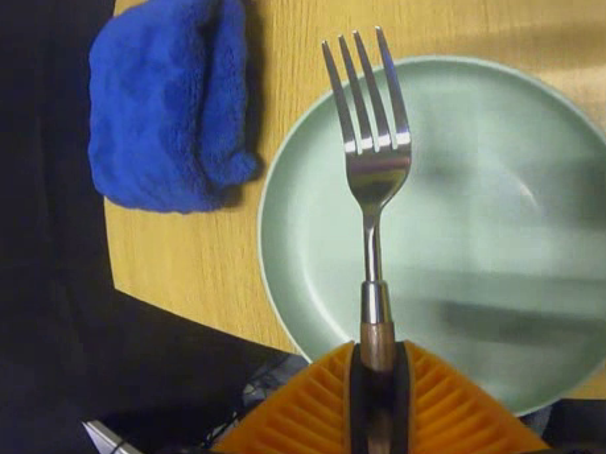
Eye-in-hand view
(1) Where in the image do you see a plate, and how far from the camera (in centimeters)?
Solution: <531, 243>, 17.9 cm
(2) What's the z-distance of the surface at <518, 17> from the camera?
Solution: 16.7 cm
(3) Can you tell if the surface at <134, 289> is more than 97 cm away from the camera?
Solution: no
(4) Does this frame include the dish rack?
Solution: no
